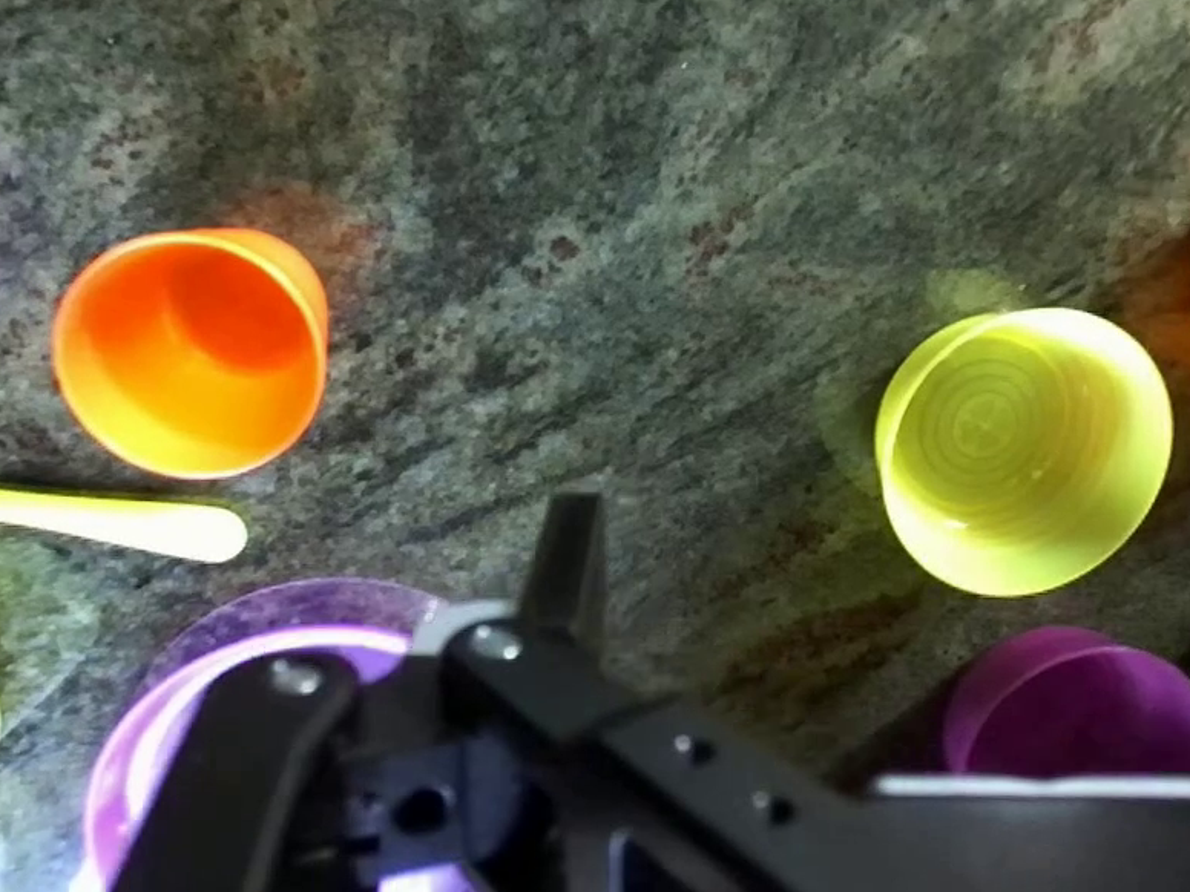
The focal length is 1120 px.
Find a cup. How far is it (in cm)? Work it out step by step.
Position in the image: (1026, 413)
Edge pixels: (879, 469), (1170, 435)
Apparent size = sqrt((1170 - 879)**2 + (469 - 435)**2) = 293 px
True size ~ 11.7 cm
Distance from the camera = focal length * true size / apparent size = 1120 * 11.7 / 293 = 44.7 cm
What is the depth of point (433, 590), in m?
0.468
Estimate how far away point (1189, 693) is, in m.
0.491
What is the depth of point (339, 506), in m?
0.450
